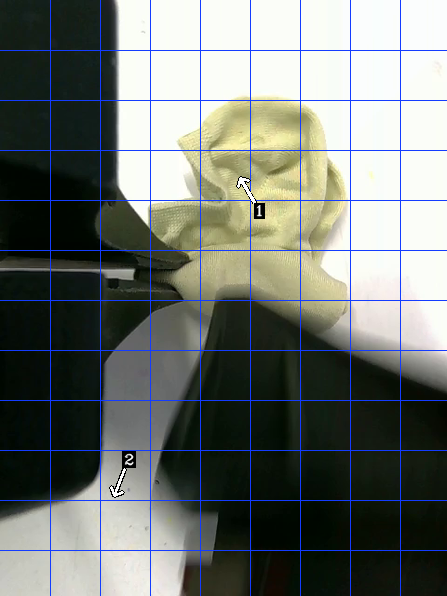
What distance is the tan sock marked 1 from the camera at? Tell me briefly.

Measured from the camera, the tan sock marked 1 is 15.2 centimeters away.

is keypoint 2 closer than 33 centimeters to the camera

yes

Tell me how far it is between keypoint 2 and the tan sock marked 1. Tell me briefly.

Measured point to point, keypoint 2 and the tan sock marked 1 are 15.1 centimeters apart.

